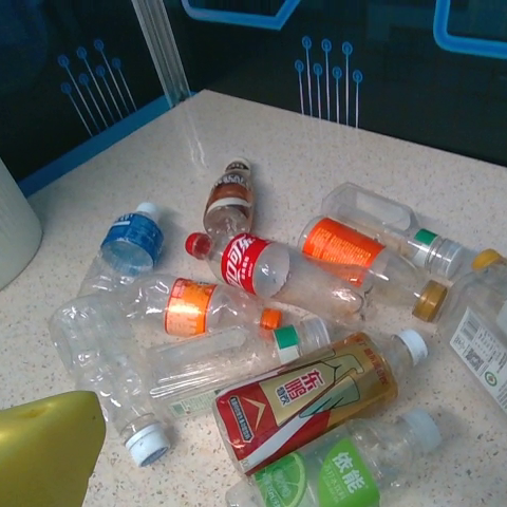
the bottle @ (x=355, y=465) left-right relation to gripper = right
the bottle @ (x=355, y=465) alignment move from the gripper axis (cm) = 3.7 right and 18.2 down
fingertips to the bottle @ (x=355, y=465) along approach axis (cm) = 12.3
